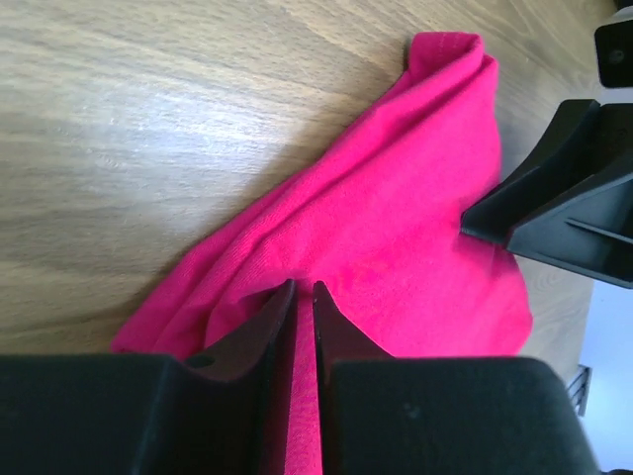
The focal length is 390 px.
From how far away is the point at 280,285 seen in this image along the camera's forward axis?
0.468 feet

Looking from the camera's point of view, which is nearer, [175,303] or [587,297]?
[175,303]

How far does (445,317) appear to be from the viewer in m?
0.23

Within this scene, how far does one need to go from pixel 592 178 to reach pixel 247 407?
21.4 centimetres

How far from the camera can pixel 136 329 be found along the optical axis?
0.12 m

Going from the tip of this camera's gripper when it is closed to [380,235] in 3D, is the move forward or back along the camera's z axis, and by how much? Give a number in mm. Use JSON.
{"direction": "forward", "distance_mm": 31}

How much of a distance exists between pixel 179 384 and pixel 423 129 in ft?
0.55

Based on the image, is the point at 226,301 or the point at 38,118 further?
the point at 226,301

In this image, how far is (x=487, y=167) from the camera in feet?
0.74

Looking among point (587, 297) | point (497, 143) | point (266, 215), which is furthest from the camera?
point (587, 297)

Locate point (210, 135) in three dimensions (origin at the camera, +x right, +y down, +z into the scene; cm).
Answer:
(-3.6, -3.5, 12.6)

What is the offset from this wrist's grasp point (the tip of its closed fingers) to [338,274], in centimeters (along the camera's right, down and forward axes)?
(1.4, -0.3, 1.8)

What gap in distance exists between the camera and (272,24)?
135 mm

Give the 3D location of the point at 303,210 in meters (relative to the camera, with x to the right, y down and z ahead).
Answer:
(-0.006, -0.012, 0.147)

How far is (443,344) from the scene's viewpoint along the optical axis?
0.753 feet

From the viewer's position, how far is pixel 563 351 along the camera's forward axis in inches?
22.03

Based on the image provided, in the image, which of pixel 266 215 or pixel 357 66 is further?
pixel 357 66

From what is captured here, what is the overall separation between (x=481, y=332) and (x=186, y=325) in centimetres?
21.0

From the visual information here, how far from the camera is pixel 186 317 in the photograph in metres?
0.12

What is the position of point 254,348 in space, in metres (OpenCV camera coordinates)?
(-0.014, 0.023, 0.085)

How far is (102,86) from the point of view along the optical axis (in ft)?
0.34

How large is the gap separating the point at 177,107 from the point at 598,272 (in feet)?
0.74

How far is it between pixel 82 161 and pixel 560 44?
0.39 metres

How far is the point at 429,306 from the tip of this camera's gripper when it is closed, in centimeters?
9.6

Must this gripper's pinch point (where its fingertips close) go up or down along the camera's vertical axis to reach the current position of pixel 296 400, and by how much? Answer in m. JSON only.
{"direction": "down", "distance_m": 0.044}

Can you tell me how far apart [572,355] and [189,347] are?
67.6 centimetres

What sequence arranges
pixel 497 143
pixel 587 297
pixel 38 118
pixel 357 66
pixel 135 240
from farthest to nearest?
pixel 587 297 → pixel 497 143 → pixel 357 66 → pixel 135 240 → pixel 38 118
